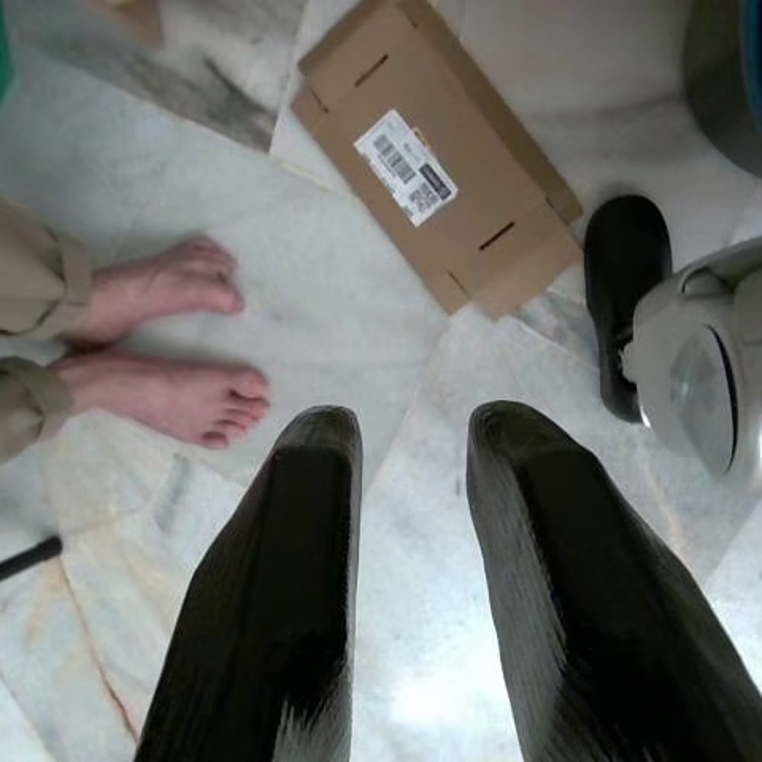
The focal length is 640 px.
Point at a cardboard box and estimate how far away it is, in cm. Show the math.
Pixel: (435, 151)
Opposite edges: (369, 210), (506, 104)
Size in pixels = √((506 − 369)² + (210 − 104)²) = 173 px
Real size ≈ 15.2 cm
Depth = focal length × real size / size in pixels = 640 × 15.2 / 173 = 56.2 cm
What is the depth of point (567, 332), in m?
0.596
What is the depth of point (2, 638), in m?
0.821
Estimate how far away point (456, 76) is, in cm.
55.7
